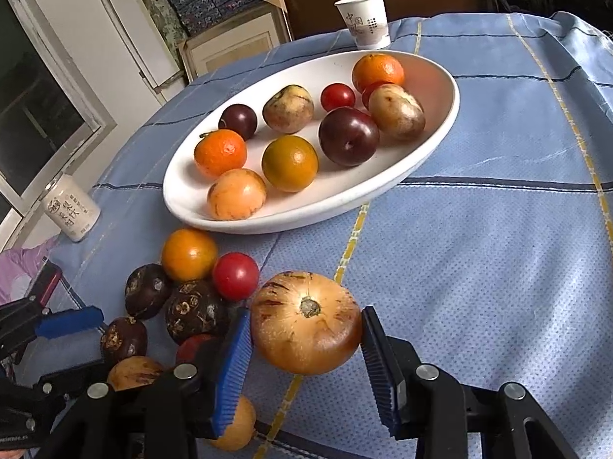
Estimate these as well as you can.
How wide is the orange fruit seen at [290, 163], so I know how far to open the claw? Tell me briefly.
It measures about 35 millimeters.
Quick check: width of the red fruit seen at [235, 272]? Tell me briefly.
I'd put it at 27 millimeters.
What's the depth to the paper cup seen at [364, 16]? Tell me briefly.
338 millimeters from the camera.
